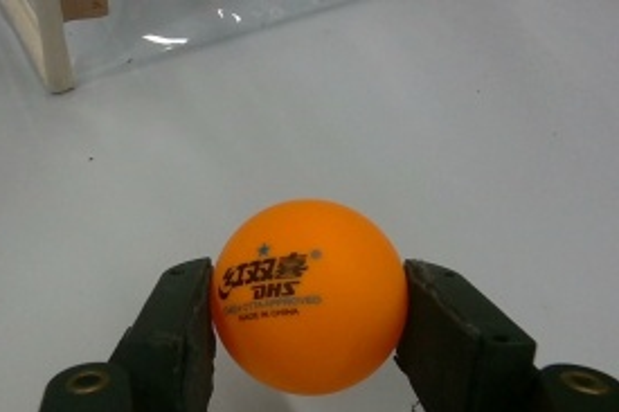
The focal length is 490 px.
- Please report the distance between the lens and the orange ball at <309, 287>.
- Depth: 69 mm.
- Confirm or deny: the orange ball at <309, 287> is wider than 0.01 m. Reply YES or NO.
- YES
